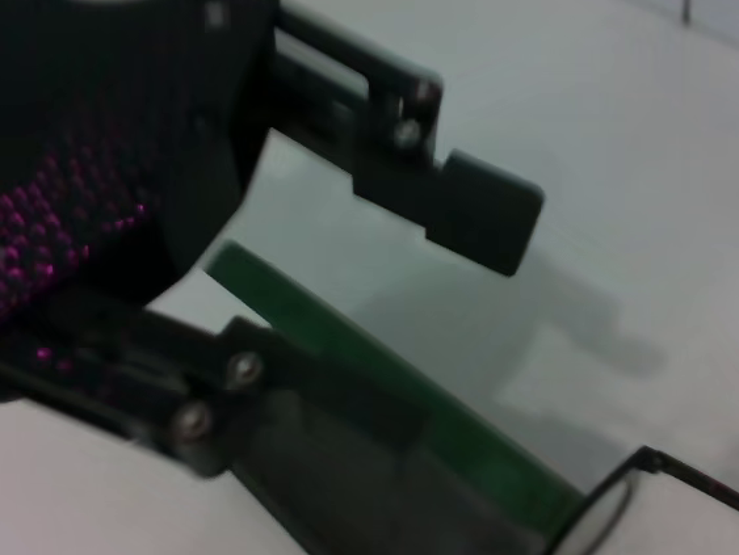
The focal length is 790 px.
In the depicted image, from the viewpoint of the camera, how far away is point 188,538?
0.328 m

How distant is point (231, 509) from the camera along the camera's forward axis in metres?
0.332

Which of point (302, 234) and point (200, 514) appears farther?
point (302, 234)

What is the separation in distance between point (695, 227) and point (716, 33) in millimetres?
125

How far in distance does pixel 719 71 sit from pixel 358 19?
0.716 feet

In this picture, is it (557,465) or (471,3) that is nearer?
(557,465)

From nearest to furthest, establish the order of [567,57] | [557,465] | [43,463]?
[557,465] → [43,463] → [567,57]

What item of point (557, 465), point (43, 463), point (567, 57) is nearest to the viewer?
point (557, 465)

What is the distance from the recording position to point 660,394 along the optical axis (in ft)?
1.032

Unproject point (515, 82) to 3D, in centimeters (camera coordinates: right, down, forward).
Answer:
(8.0, -10.7, 43.6)

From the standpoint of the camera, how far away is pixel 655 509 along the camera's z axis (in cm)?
29.1

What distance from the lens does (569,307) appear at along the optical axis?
0.347 m

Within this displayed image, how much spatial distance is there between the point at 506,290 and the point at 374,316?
6.2cm

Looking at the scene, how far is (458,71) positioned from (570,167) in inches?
3.94

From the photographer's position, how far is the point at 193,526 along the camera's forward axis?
13.02 inches

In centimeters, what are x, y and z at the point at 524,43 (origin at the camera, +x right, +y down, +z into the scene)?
(8.7, -13.2, 45.1)

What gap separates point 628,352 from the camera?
32.8 centimetres

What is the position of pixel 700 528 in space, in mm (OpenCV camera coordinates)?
(119, 90, 285)

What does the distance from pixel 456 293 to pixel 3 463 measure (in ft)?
0.734

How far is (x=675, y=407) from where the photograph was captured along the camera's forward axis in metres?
0.310

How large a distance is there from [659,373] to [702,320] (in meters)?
0.030

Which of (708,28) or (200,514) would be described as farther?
(708,28)

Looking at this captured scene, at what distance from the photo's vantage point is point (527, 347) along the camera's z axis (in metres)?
0.341
